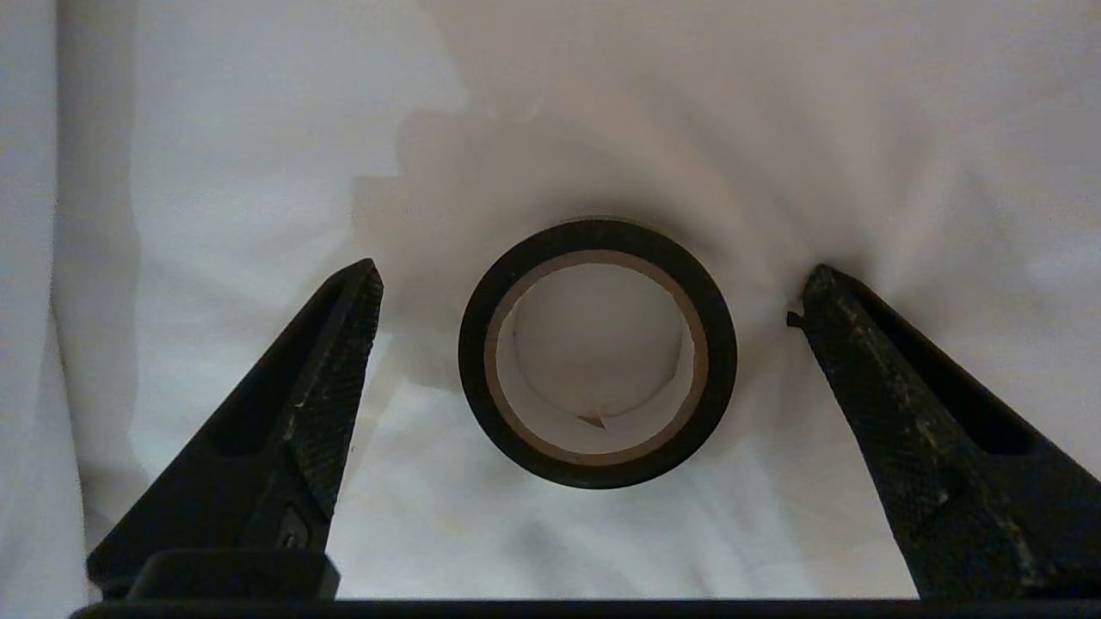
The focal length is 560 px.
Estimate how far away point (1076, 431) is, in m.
0.109
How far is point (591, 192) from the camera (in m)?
0.114
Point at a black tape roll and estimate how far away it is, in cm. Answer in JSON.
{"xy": [602, 242], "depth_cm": 10.4}
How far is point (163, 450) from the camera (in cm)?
16.3
